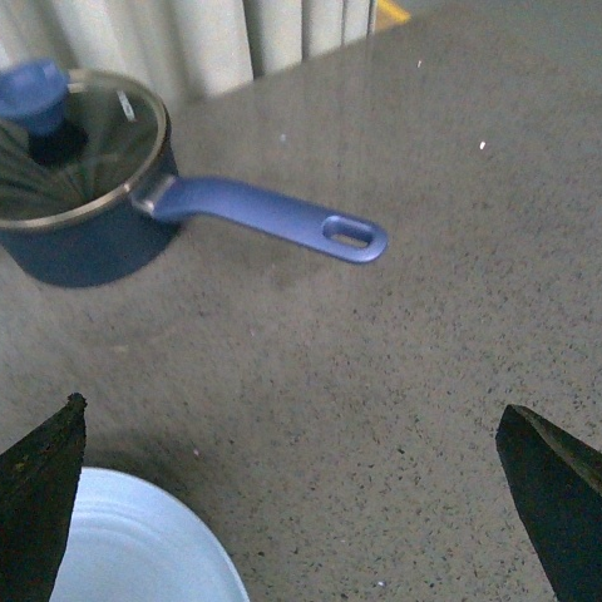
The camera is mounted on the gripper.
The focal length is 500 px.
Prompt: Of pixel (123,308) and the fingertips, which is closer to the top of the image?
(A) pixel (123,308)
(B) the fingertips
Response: (A)

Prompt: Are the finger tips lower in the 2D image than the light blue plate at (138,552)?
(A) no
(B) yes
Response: (A)

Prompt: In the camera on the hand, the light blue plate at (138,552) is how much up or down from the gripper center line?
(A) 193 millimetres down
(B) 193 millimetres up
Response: (A)

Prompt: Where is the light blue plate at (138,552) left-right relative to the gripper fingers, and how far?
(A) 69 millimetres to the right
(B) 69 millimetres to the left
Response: (B)

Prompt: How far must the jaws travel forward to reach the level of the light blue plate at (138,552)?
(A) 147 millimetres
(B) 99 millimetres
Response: (B)

